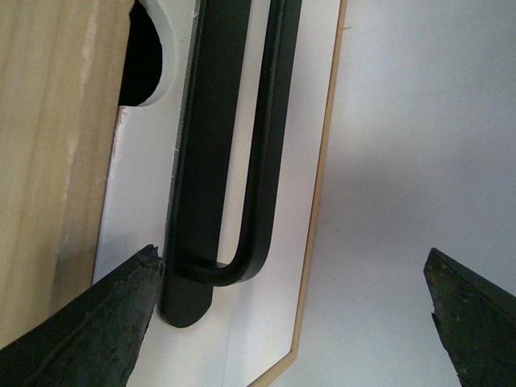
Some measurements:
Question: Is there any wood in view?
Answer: Yes, there is a piece of light wood on the left.

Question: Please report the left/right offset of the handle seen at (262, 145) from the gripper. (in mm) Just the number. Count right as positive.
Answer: -9

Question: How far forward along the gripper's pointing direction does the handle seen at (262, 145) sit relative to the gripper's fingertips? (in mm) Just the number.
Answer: 29

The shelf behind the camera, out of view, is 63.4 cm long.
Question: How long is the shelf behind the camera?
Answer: 63.4 cm

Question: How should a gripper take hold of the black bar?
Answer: Close the fingers around the raised bar

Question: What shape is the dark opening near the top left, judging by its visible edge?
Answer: Rounded, like part of a circle

